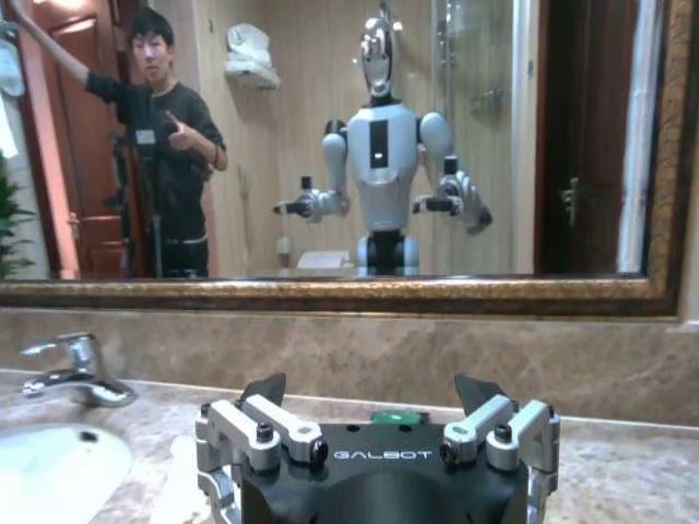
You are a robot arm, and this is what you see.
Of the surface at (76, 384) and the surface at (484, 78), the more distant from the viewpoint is the surface at (484, 78).
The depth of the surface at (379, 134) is 54.7 in.
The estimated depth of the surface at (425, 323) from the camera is 24.2 in.
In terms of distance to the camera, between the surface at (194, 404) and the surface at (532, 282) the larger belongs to the surface at (194, 404).
